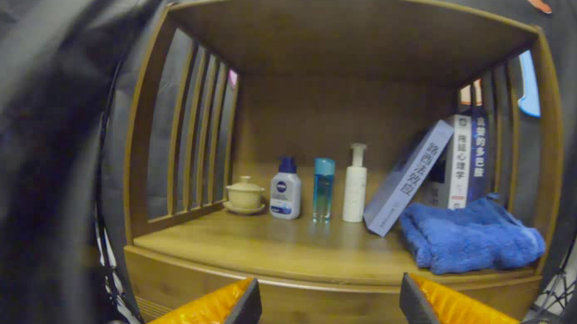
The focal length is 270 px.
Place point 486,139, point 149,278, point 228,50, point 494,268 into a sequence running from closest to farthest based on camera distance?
point 494,268, point 149,278, point 486,139, point 228,50

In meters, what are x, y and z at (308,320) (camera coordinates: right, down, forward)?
(0.015, 0.195, 0.248)

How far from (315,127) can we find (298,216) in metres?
0.233

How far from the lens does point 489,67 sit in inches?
15.25

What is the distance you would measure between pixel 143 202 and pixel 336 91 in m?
0.486

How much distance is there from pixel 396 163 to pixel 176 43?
28.41 inches

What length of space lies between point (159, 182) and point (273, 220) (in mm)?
388

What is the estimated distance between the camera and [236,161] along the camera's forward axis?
654 millimetres

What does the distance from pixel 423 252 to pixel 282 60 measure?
1.593ft

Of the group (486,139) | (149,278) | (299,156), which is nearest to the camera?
(149,278)

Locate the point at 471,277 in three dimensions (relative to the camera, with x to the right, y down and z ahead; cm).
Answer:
(19.7, 14.5, 22.3)

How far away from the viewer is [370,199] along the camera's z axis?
0.578 m

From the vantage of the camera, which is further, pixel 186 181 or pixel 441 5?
pixel 186 181

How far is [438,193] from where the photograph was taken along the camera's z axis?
45.0 centimetres

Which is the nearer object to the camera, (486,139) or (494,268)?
(494,268)

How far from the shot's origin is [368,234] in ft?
1.413

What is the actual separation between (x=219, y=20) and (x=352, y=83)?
357 mm

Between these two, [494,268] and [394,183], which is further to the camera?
[394,183]

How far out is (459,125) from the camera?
400 millimetres

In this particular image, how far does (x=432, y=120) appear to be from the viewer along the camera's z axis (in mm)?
567

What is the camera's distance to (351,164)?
1.966 feet

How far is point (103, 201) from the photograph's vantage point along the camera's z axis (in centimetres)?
64.2

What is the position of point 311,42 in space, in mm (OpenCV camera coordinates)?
(33, -244, 441)
